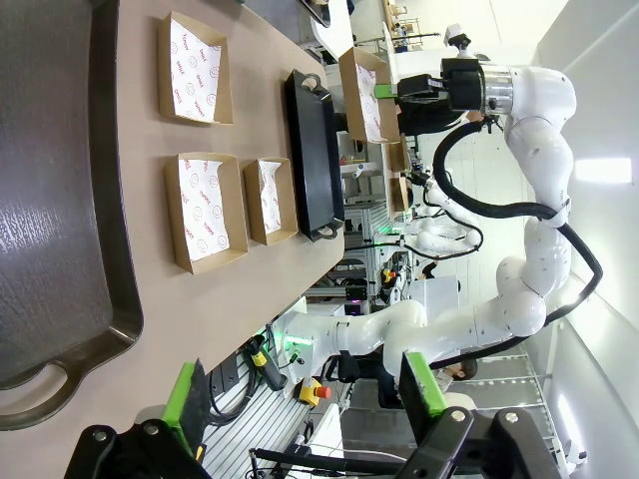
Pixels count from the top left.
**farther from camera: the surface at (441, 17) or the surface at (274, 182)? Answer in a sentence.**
Comparing how far the surface at (441, 17) and the surface at (274, 182) are from the camera, the farther is the surface at (441, 17).

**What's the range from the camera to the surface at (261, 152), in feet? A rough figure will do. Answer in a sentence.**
Looking through the camera, the surface at (261, 152) is about 2 feet away.

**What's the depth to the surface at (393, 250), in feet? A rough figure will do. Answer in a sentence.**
The distance from the camera to the surface at (393, 250) is 10 feet.

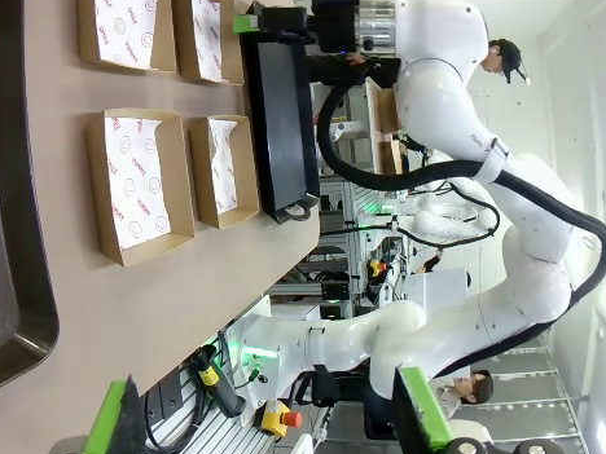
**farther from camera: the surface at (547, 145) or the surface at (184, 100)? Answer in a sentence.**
Comparing how far the surface at (547, 145) and the surface at (184, 100) are from the camera, the farther is the surface at (547, 145).

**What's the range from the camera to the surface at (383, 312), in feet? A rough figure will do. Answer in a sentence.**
Looking through the camera, the surface at (383, 312) is about 3 feet away.

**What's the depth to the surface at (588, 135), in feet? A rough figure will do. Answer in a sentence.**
The distance from the camera to the surface at (588, 135) is 12 feet.

